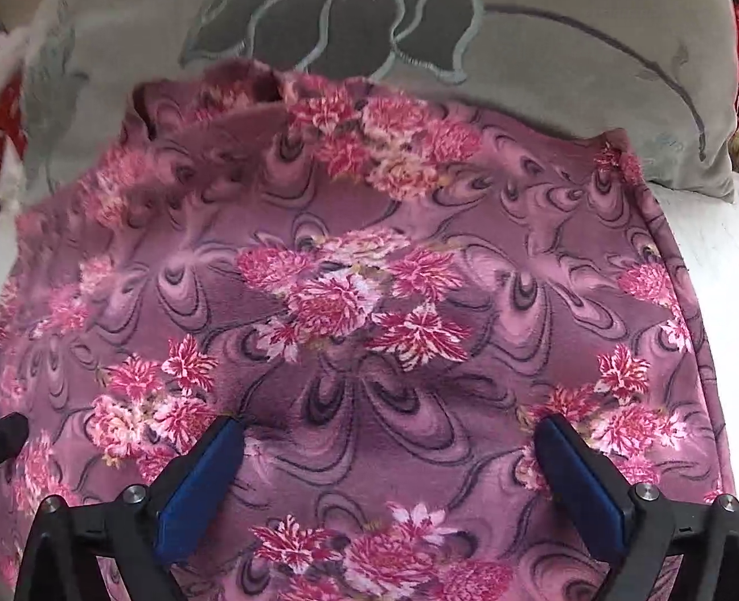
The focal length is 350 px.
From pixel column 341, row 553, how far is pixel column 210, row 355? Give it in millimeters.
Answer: around 78 mm
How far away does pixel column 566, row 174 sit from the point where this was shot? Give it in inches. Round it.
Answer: around 6 in
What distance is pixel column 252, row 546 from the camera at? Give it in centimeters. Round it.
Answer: around 8 cm
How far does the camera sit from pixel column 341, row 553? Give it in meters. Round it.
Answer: around 0.08 m
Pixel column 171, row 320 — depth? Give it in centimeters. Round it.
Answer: around 12 cm
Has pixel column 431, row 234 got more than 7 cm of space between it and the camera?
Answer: yes
